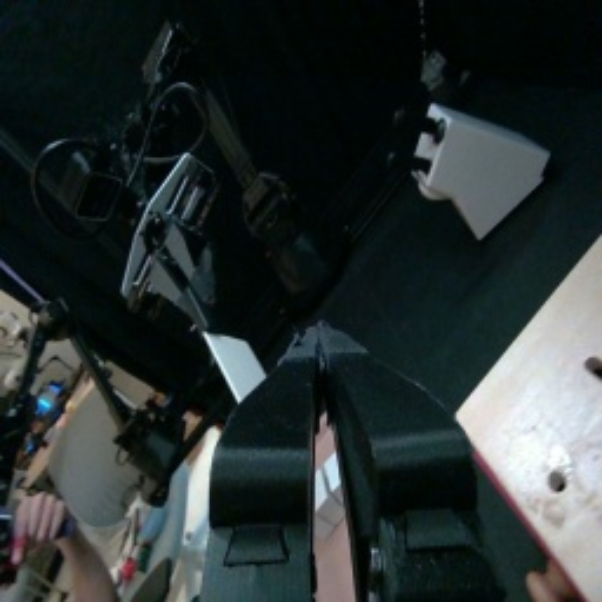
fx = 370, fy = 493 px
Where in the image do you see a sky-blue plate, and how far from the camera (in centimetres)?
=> I can't tell, because I don't see any sky-blue plate.
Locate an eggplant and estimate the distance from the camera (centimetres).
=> I can't see the eggplant here.
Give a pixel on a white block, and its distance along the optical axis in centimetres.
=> (483, 161), 45 cm
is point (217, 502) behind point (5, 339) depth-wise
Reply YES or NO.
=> NO
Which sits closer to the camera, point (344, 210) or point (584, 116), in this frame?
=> It looks like point (584, 116) is nearer.
